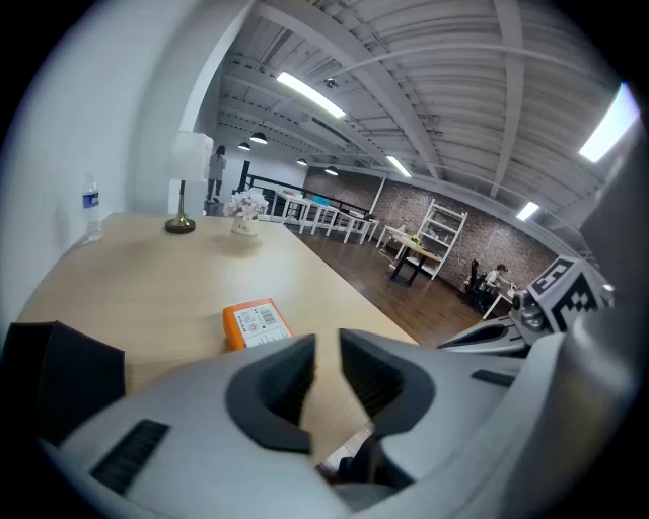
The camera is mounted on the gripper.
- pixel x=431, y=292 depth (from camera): 321.5 cm
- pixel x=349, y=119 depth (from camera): 311.3 cm
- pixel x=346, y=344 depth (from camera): 9.7 cm
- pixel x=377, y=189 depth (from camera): 575.1 cm
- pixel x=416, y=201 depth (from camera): 487.1 cm
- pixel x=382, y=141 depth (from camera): 360.1 cm
